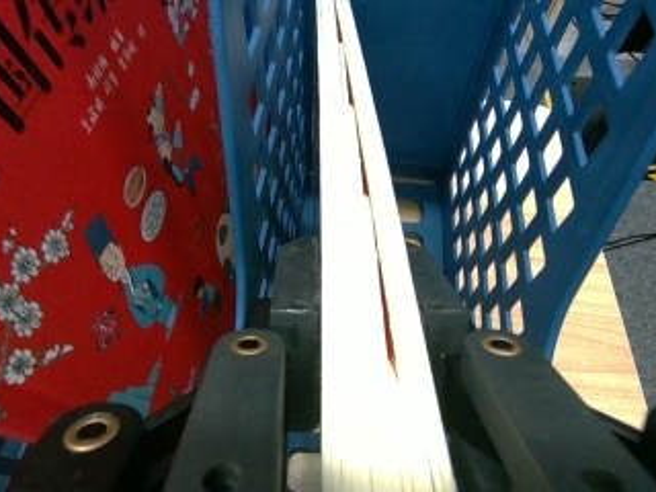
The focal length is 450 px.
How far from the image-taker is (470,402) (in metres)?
0.072

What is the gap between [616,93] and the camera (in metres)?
0.098

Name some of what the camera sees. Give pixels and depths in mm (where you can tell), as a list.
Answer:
- blue perforated plastic file rack (534, 175): 139 mm
- thin book (359, 308)

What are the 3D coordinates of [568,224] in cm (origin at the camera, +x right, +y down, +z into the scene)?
(6.0, -0.5, 11.3)

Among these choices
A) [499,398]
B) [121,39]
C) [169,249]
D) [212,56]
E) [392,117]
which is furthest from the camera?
[392,117]

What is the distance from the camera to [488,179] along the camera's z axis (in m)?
0.183

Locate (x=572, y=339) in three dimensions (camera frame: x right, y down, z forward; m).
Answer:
(0.123, 0.047, 0.228)

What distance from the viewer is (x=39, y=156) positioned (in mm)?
91

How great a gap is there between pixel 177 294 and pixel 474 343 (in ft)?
0.339

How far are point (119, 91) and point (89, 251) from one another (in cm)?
4.4

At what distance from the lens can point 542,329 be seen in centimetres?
12.1

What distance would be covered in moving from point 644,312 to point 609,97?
1.001m

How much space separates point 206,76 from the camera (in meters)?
0.165

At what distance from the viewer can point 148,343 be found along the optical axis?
13.0 cm

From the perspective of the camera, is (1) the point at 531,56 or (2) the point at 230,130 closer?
(2) the point at 230,130

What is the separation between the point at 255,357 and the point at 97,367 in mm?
63

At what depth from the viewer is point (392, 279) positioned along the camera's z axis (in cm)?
8.0

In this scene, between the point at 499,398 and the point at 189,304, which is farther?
the point at 189,304
